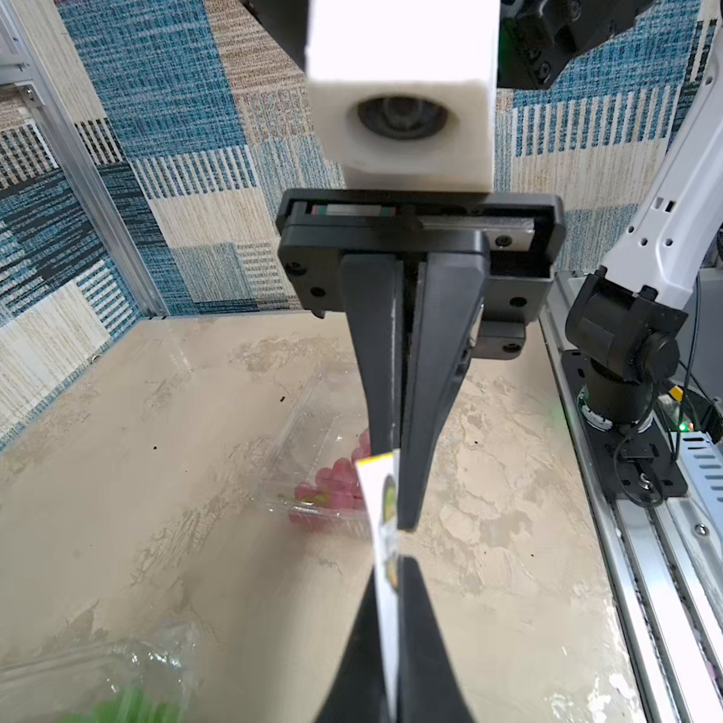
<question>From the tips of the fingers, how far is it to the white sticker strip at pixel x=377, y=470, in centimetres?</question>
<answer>3.3 cm</answer>
